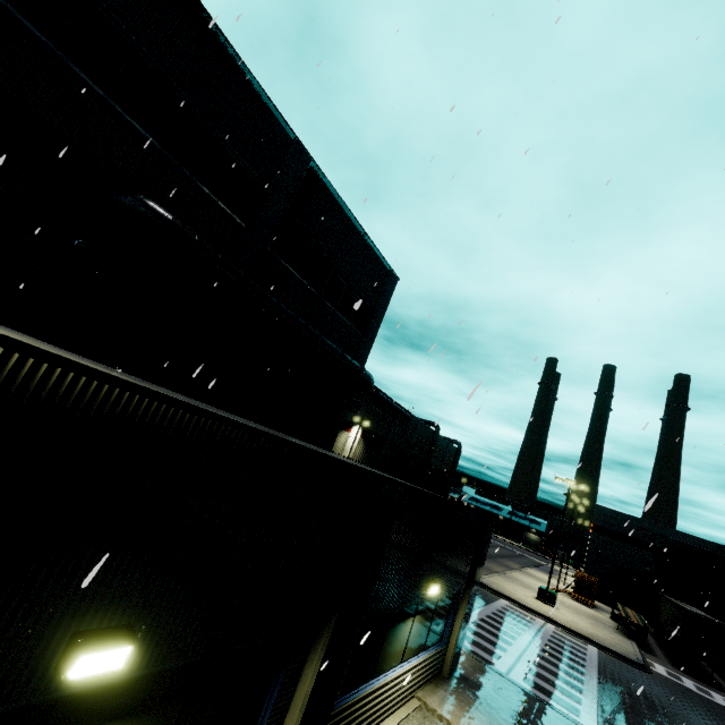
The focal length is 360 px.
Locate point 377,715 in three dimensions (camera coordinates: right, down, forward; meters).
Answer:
(0.33, 7.71, 7.92)

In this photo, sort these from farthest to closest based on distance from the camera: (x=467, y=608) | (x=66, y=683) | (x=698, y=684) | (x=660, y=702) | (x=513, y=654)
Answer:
1. (x=698, y=684)
2. (x=660, y=702)
3. (x=513, y=654)
4. (x=467, y=608)
5. (x=66, y=683)

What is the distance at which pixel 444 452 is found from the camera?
7281 centimetres

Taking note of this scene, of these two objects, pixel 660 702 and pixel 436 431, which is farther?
pixel 436 431

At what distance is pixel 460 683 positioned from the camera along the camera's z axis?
11.1m

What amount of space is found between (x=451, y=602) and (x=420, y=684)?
2.29 metres

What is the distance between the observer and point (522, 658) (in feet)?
52.4

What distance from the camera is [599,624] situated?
29.4 metres

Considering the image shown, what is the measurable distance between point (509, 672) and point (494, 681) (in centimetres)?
261

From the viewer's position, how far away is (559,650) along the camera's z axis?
755 inches

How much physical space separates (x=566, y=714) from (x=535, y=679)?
9.20 ft

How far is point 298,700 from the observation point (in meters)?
5.37

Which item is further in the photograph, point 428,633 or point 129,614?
point 428,633

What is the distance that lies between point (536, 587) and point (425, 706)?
33.2 meters

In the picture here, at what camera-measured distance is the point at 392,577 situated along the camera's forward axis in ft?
24.5

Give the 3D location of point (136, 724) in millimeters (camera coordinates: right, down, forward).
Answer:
(-2275, 3643, 3648)

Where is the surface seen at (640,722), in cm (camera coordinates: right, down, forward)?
(1088, 1407, 1418)

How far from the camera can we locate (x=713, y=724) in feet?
56.4

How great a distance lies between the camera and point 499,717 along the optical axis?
1004cm

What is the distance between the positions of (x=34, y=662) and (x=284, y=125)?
1482 cm

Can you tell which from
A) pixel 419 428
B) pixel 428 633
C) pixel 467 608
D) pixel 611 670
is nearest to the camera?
pixel 428 633

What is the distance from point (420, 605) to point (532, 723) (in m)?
5.49

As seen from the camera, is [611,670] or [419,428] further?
[419,428]
